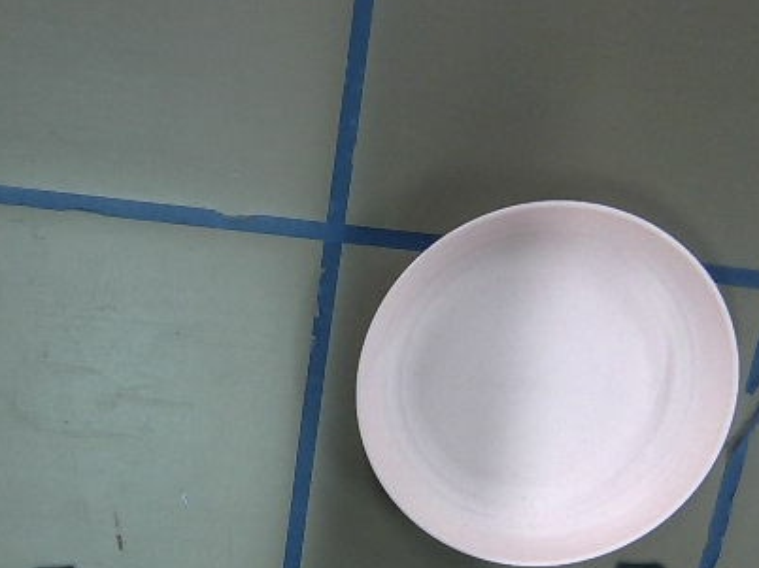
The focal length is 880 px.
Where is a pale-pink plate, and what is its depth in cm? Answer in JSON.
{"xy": [548, 376], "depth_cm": 48.2}
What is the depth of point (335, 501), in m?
0.508
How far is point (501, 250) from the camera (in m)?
0.460
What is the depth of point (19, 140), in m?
0.461
